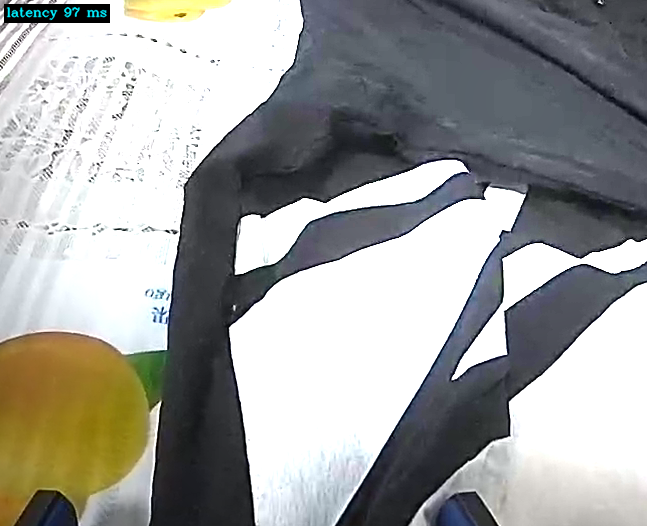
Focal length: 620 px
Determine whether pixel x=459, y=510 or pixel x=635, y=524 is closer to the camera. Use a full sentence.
The nearer to the camera, of pixel x=459, y=510 and pixel x=635, y=524, is pixel x=459, y=510.
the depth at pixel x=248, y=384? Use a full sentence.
The distance from the camera to pixel x=248, y=384 is 139mm.
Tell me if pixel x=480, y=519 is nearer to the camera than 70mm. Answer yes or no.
No.
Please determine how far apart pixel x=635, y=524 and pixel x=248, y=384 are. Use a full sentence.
Pixel x=635, y=524 and pixel x=248, y=384 sit about 102mm from each other.
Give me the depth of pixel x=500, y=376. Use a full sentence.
The camera is separated from pixel x=500, y=376 by 147mm.
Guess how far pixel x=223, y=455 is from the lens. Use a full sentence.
In camera coordinates, pixel x=223, y=455 has a depth of 126mm.
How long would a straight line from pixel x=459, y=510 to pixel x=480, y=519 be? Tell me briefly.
Straight-line distance, pixel x=459, y=510 to pixel x=480, y=519: 5mm.
